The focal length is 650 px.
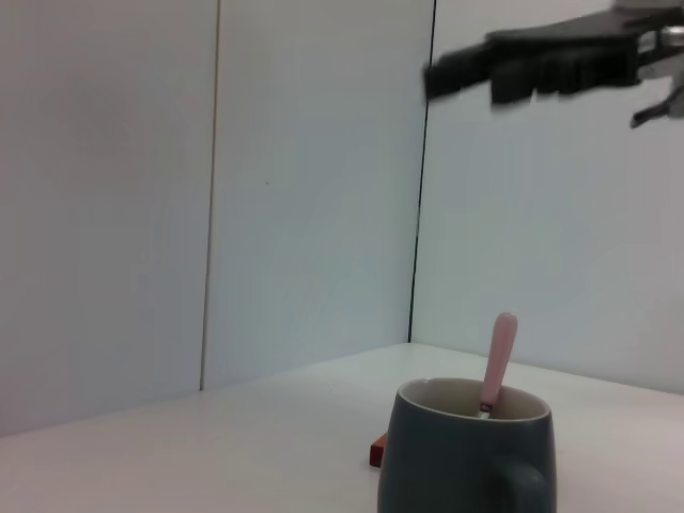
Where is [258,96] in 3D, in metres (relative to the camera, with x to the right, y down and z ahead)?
(-0.078, -0.166, 0.664)

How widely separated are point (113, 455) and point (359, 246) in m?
0.445

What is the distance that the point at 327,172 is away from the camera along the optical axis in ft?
2.525

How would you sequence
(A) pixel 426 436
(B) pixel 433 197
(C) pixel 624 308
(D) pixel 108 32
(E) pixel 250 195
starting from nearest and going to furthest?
(A) pixel 426 436
(D) pixel 108 32
(E) pixel 250 195
(C) pixel 624 308
(B) pixel 433 197

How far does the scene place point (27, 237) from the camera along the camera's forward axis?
1.603ft

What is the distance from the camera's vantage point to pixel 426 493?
0.305 metres

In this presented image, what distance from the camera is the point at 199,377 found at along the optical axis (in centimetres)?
63.9

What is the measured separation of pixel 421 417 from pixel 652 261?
0.577 meters

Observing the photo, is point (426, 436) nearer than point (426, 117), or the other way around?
point (426, 436)

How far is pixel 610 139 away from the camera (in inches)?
31.60

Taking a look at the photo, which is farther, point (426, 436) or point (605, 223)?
point (605, 223)

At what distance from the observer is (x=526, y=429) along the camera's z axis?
0.304m

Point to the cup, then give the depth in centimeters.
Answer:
(462, 454), 29.9 centimeters

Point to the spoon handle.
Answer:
(499, 358)

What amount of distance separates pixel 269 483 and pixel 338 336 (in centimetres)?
39.0

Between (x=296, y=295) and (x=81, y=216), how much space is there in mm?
283

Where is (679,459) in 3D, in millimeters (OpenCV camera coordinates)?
(278, 162, 531)

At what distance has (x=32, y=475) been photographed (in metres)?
0.429

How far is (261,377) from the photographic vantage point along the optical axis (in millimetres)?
709
